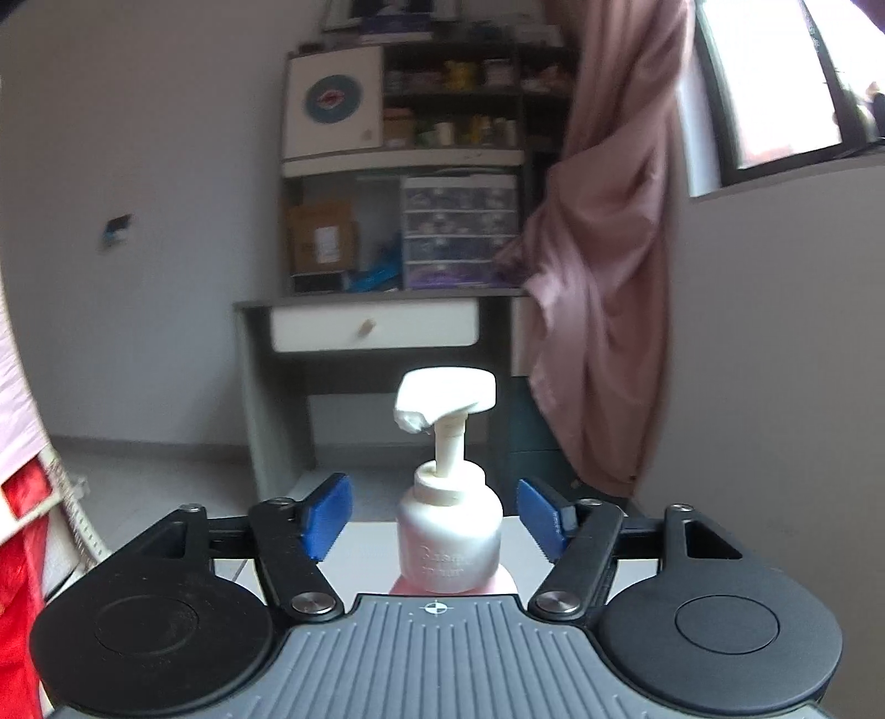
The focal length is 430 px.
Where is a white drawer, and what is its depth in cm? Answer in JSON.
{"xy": [394, 323], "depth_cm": 110.6}
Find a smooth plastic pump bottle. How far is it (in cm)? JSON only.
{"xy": [449, 515], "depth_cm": 10.1}
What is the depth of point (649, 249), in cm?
94.1
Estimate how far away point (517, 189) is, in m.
1.305
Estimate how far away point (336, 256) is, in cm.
145.1
